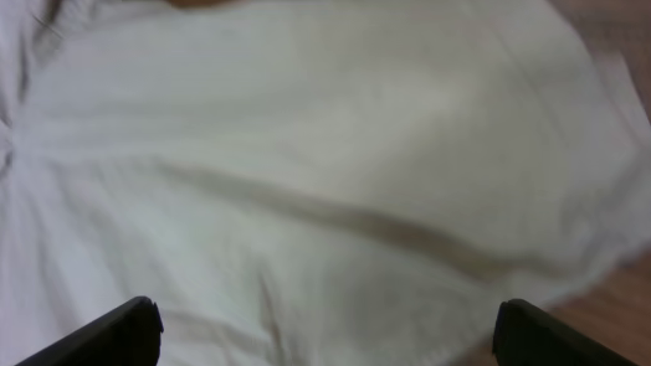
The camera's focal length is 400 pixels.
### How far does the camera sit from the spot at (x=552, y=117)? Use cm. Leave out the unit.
20.4

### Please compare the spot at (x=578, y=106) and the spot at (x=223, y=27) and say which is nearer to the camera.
spot at (x=578, y=106)

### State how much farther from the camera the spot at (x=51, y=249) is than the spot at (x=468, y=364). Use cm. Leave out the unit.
8.2

